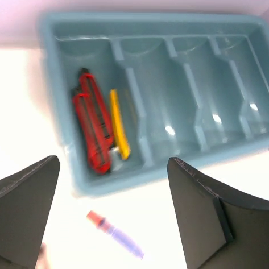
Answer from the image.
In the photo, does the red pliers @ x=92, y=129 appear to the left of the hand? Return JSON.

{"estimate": true}

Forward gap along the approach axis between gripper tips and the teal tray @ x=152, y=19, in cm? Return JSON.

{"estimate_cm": 35.4}

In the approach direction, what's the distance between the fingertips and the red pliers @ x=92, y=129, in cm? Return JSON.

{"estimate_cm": 16.7}

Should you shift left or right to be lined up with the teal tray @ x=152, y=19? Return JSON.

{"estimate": "right"}

